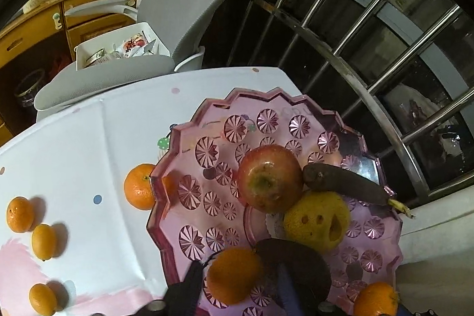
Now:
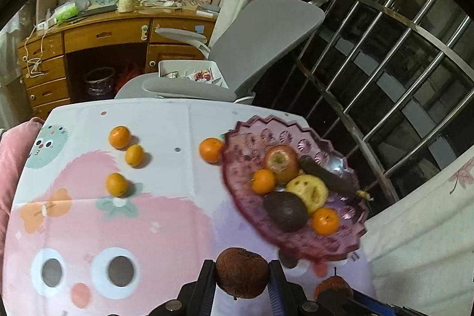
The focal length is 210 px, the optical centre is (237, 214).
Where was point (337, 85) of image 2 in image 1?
[316, 17]
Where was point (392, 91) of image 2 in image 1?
[400, 26]
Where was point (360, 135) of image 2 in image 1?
[362, 85]
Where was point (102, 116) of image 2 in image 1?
[1, 177]
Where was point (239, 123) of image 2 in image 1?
[176, 132]
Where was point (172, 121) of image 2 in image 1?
[81, 145]
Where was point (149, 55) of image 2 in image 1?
[70, 41]
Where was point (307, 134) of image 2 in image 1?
[302, 106]
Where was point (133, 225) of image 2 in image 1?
out of view
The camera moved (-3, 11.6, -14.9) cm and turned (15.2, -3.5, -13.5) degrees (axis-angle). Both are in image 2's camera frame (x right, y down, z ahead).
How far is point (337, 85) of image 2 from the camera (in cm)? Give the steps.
Match in image 1: (316, 17)
Lens distortion: too large to triangulate
Depth by eye ≈ 52.8 cm
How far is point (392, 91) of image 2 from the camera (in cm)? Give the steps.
Match in image 1: (400, 26)
Lens distortion: too large to triangulate
Depth by eye ≈ 36.4 cm
